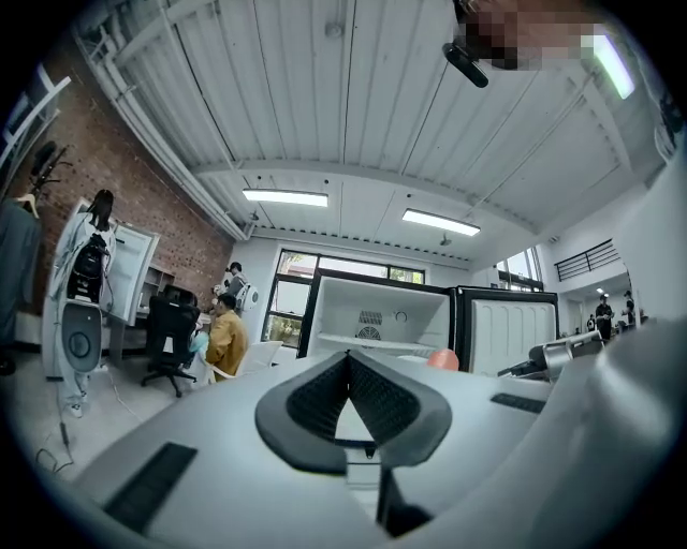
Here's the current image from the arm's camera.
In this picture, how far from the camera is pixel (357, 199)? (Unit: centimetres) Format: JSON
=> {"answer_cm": 236.7}
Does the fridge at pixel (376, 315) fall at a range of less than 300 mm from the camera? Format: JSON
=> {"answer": false}
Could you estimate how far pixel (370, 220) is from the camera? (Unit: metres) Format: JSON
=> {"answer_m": 2.815}
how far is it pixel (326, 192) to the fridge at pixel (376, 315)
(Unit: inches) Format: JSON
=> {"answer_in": 87.1}
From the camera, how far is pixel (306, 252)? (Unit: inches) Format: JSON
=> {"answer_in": 145.3}
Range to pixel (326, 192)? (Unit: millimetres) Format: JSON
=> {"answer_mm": 2289}
